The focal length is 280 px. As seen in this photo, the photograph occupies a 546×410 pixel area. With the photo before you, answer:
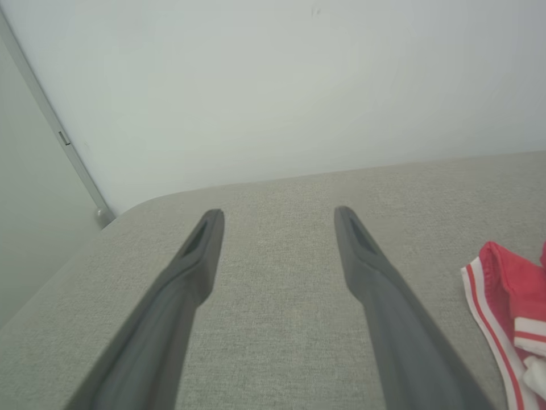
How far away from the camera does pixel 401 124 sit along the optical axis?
23.24 inches

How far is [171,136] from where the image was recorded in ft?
2.309

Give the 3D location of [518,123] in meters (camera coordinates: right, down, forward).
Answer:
(0.530, -0.176, 0.542)

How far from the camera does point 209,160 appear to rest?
2.371 ft

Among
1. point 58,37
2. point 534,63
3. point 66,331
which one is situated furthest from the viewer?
point 58,37

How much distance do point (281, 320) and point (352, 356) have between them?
6.5 centimetres

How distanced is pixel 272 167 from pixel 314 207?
344 mm

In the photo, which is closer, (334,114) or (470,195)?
(470,195)

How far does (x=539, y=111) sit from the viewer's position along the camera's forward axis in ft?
1.714

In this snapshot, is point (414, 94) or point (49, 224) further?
point (49, 224)

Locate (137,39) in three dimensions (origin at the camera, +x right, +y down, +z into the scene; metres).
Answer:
(-0.290, -0.356, 0.593)

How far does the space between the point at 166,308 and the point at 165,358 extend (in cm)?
1.1

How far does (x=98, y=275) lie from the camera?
1.185ft

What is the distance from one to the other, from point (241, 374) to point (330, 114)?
0.536m

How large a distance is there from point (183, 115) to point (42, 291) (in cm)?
45.1

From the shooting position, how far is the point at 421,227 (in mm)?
292

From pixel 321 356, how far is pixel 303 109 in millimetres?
521

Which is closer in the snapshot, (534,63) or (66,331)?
(66,331)

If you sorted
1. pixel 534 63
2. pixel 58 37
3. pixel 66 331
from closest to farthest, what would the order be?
1. pixel 66 331
2. pixel 534 63
3. pixel 58 37

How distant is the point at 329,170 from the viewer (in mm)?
677

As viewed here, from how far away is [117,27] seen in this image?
58.7 centimetres

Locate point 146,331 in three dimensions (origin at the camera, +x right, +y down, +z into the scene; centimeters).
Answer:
(-2.9, 2.9, 6.7)

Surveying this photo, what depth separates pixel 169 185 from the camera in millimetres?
790
